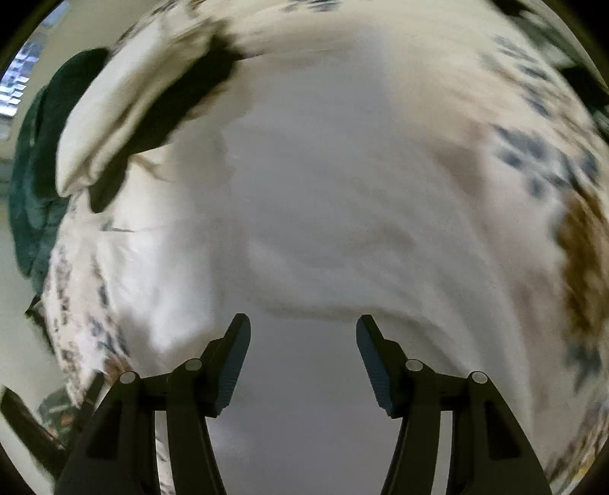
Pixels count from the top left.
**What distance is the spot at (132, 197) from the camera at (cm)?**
I'd estimate 21.8 centimeters.

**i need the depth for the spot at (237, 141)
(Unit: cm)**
Roughly 16.3 centimeters from the viewpoint.

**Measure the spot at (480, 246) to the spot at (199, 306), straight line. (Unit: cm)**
roughly 20.3 centimeters

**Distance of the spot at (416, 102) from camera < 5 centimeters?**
No.

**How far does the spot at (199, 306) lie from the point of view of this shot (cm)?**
It's 17.2 centimeters away.

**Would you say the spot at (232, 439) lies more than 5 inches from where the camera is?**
Yes.

